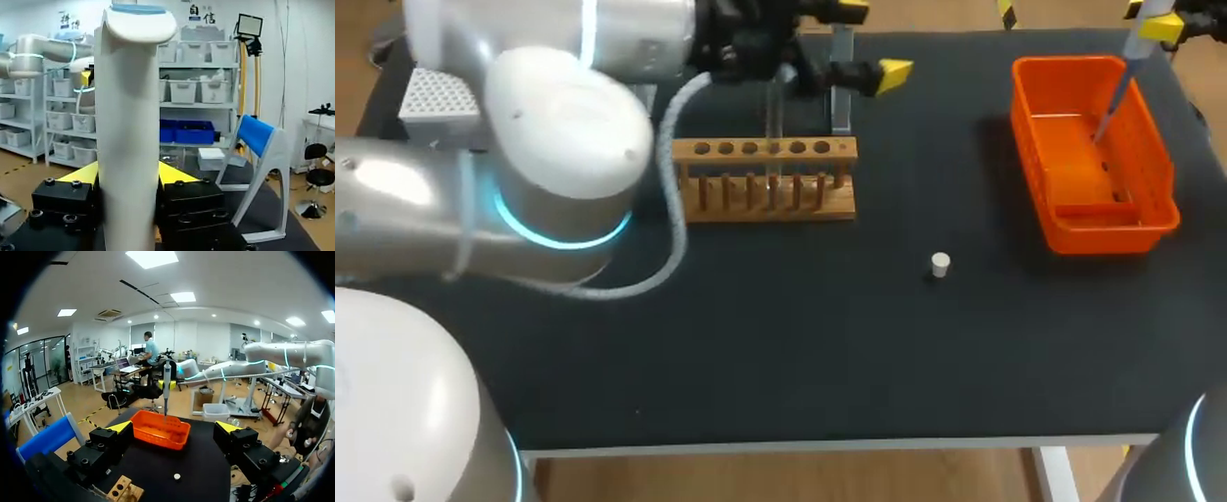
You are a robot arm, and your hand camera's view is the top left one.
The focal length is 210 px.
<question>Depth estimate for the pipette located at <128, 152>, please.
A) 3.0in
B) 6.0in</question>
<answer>A</answer>
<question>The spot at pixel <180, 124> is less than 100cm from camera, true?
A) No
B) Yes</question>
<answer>A</answer>
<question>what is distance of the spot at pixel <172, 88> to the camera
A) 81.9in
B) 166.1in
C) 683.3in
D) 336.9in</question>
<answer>A</answer>
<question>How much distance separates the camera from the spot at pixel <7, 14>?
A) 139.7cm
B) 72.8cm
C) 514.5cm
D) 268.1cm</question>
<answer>D</answer>
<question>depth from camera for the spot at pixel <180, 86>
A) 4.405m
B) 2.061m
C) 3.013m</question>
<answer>B</answer>
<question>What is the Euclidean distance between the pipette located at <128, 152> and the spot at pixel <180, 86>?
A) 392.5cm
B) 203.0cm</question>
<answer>B</answer>
